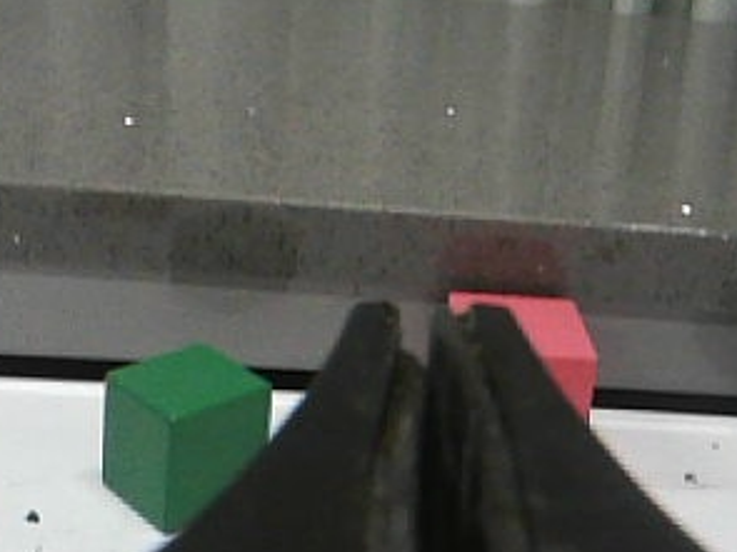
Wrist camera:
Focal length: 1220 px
**Question:** I'm trying to tell which is farther from the camera, the spot at (138, 295) or the spot at (450, 368).
(A) the spot at (138, 295)
(B) the spot at (450, 368)
**Answer:** (A) the spot at (138, 295)

**Question:** What depth would a depth sensor at the camera report for the spot at (565, 433)?
(A) 4.6 cm
(B) 20.3 cm
(C) 9.7 cm
(D) 2.2 cm
**Answer:** (C) 9.7 cm

**Question:** Please tell me the depth of the spot at (445, 535) as seen from the camera.
(A) 7.0 cm
(B) 10.8 cm
**Answer:** (B) 10.8 cm

**Question:** what depth is the spot at (508, 415) at
(A) 9.9 cm
(B) 4.9 cm
**Answer:** (A) 9.9 cm

**Question:** Tell me the distance from the viewpoint to the spot at (530, 221).
(A) 103.9 cm
(B) 186.5 cm
(C) 32.3 cm
(D) 57.9 cm
**Answer:** (D) 57.9 cm

**Question:** For the log: distance between the spot at (508, 415) and the spot at (528, 231)?
(A) 48.5 cm
(B) 84.7 cm
**Answer:** (A) 48.5 cm

**Question:** how far away is the spot at (528, 231) from the camera in this shot
(A) 103.2 cm
(B) 57.9 cm
**Answer:** (B) 57.9 cm

